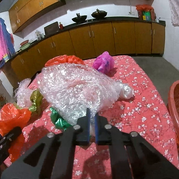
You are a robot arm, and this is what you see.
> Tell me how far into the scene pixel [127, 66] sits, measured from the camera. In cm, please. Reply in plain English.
Measured from the camera, pixel [127, 66] is 30 centimetres away.
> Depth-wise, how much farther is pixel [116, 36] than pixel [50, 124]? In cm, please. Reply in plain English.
Along the optical axis, pixel [116, 36] is offset behind pixel [50, 124] by 103 centimetres.
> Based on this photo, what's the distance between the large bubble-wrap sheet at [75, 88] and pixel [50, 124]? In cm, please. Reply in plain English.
The distance of the large bubble-wrap sheet at [75, 88] from pixel [50, 124] is about 12 centimetres.
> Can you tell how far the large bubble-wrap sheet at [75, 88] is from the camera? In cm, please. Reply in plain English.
The estimated depth of the large bubble-wrap sheet at [75, 88] from the camera is 14 centimetres.
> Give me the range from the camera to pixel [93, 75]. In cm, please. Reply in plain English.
Relative to the camera, pixel [93, 75] sits at a depth of 15 centimetres.
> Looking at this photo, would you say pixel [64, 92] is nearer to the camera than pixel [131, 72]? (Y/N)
Y
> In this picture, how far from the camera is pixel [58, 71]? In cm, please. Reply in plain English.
The z-distance from the camera to pixel [58, 71] is 16 centimetres.
